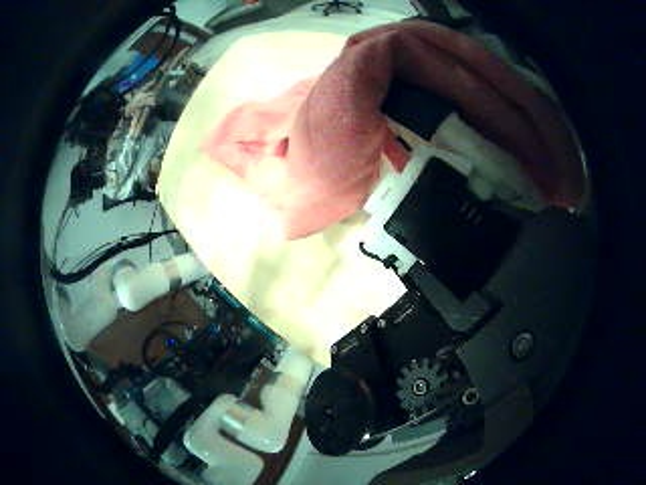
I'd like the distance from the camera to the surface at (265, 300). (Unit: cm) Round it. 36cm
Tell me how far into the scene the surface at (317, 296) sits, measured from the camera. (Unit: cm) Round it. 32cm
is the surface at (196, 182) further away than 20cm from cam Yes
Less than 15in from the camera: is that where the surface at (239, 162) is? Yes
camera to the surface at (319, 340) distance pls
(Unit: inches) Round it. 13in
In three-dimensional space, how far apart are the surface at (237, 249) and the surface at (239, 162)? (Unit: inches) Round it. 8in
